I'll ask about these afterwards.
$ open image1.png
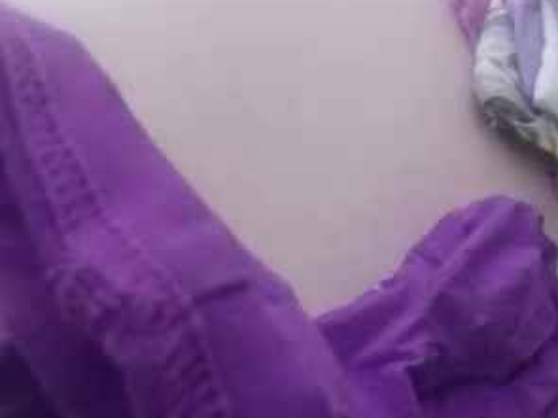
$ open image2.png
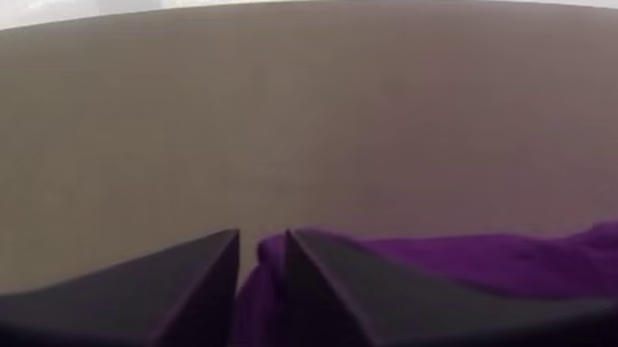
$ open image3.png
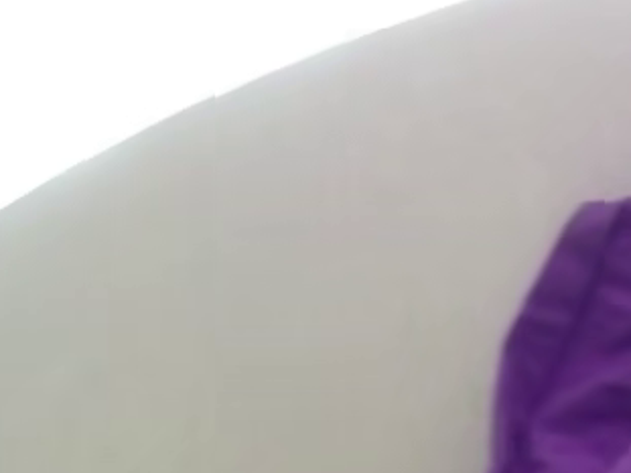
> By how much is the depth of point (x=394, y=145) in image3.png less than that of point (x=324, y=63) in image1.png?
9.2 centimeters
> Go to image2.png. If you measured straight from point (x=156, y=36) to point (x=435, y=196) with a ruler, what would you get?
Approximately 19.5 centimeters
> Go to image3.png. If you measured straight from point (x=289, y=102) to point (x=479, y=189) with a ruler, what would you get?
Approximately 15.0 centimeters
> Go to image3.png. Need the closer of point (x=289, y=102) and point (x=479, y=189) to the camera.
Point (x=479, y=189)
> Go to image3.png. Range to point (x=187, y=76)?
Approximately 56.5 centimeters
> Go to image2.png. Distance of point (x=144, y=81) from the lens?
Approximately 25.5 centimeters
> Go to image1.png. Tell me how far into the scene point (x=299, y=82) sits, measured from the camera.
Approximately 45.1 centimeters
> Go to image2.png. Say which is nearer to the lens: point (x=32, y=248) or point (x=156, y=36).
Point (x=32, y=248)
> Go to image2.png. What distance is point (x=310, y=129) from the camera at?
Approximately 25.2 centimeters
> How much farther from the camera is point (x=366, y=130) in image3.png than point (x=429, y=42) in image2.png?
9.7 centimeters
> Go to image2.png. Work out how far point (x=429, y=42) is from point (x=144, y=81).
Approximately 18.9 centimeters
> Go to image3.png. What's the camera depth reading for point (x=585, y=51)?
Approximately 38.5 centimeters
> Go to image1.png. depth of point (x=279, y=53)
Approximately 45.3 centimeters
